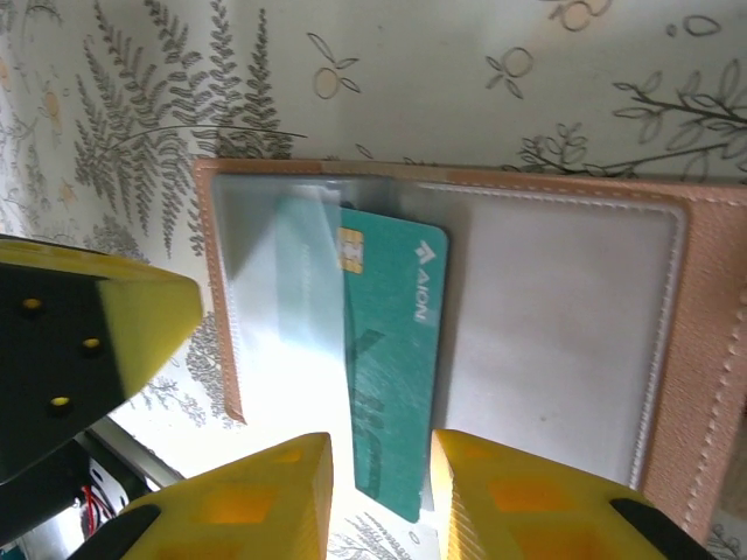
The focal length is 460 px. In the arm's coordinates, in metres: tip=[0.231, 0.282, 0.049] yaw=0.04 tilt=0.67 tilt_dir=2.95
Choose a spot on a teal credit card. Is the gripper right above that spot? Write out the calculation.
Teal credit card: at (392, 351)
Spot straight below the gripper: (461, 383)
Error right in the image ≈ -0.018 m
Error up in the image ≈ 0.007 m
Image right, in the arm's axes = (cos(yaw), sin(yaw)) = (cos(0.04), sin(0.04)) = (0.999, 0.040)
Image up, in the arm's axes = (-sin(yaw), cos(yaw)) = (-0.040, 0.999)
Move = error right × image right + error up × image up = -0.018 × (0.999, 0.040) + 0.007 × (-0.040, 0.999) = (-0.018, 0.006) m
Target = tip + move = (0.231, 0.282) + (-0.018, 0.006) = (0.213, 0.288) m
Distance to move = √((-0.018)² + 0.006²) = 0.019 m
Lined up (within 0.02 m)? 0.019 < 0.02, so yes
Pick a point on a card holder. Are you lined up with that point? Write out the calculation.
Card holder: at (695, 351)
Spot straight below the gripper: (461, 383)
Error right in the image ≈ 0.048 m
Error up in the image ≈ 0.021 m
Image right, in the arm's axes = (cos(yaw), sin(yaw)) = (cos(0.04), sin(0.04)) = (0.999, 0.040)
Image up, in the arm's axes = (-sin(yaw), cos(yaw)) = (-0.040, 0.999)
Move = error right × image right + error up × image up = 0.048 × (0.999, 0.040) + 0.021 × (-0.040, 0.999) = (0.047, 0.023) m
Target = tip + move = (0.231, 0.282) + (0.047, 0.023) = (0.278, 0.305) m
Distance to move = √(0.047² + 0.023²) = 0.052 m
Lined up (within 0.02 m)? 0.052 ≥ 0.02, so no
